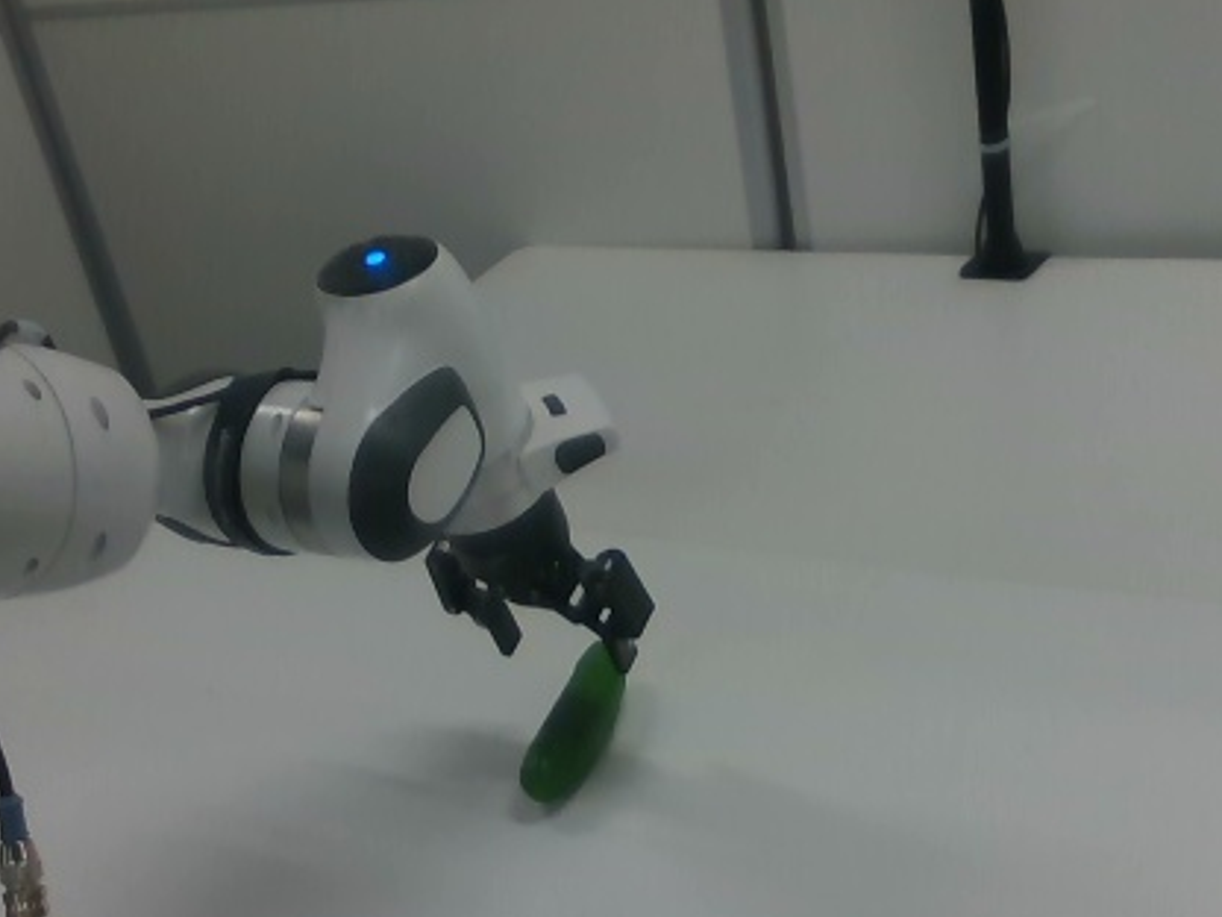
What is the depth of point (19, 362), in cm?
73.4
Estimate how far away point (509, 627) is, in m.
1.236
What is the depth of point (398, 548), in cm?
96.6
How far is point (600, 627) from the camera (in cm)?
116.1
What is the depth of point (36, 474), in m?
0.717
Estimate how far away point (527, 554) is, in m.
1.105
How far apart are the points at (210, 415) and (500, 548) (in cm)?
20.3
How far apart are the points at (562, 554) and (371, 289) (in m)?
0.238
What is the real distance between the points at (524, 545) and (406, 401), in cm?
17.1
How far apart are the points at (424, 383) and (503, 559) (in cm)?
16.9
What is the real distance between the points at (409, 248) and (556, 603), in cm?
26.5
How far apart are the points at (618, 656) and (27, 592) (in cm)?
49.5
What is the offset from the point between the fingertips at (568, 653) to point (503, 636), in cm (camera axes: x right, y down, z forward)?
-4.5, -1.2, 0.4
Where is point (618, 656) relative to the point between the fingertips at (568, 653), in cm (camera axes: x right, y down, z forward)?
3.5, 0.1, -4.2
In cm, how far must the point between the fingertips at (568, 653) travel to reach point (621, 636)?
6.8
